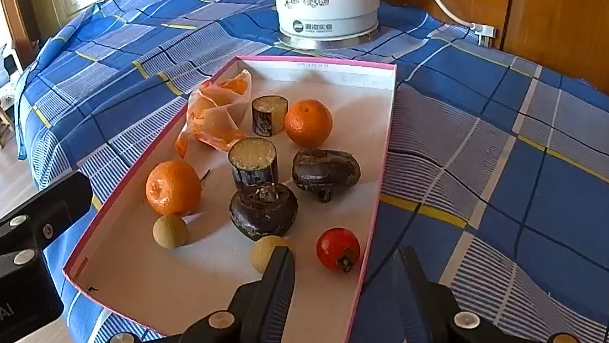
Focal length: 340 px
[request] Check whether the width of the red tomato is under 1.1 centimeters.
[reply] No.
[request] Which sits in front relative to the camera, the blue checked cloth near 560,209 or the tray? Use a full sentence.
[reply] Looking at the blue checked cloth near 560,209 and the tray, what sits nearer the lens is the tray.
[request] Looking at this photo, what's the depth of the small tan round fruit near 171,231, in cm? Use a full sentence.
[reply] The small tan round fruit near 171,231 sits 19.8 centimeters from the camera.
